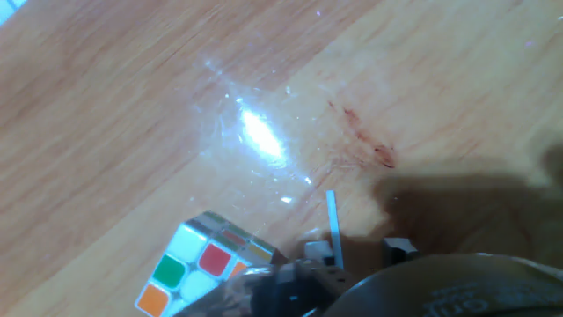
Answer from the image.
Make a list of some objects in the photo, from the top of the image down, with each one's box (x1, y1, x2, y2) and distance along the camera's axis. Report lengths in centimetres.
1. thin white stick: [326, 190, 344, 269], 31.1 cm
2. rubik's cube: [135, 211, 276, 317], 25.6 cm

